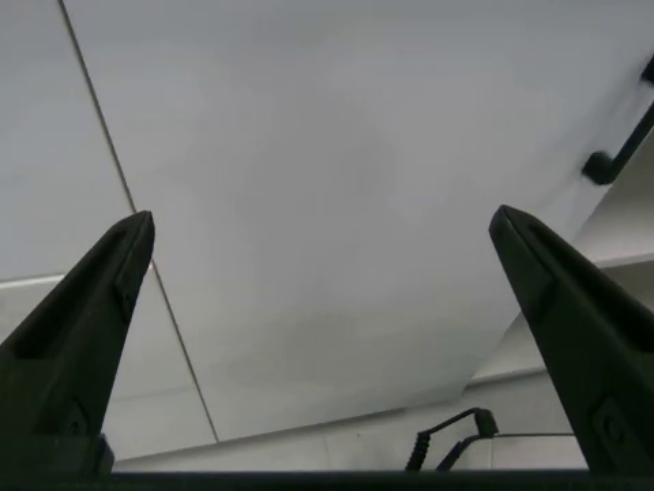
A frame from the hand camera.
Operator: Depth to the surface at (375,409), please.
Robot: 684 mm
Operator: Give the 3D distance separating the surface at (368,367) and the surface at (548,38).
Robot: 404 mm
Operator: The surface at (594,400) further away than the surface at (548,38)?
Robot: no
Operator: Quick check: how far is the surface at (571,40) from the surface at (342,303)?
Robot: 271 mm
